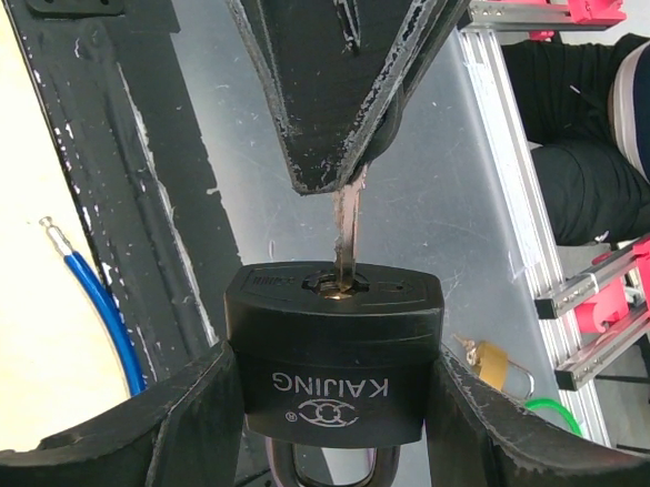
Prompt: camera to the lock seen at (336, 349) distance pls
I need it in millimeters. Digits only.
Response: 119

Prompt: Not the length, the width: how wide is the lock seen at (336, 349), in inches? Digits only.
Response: 2.1

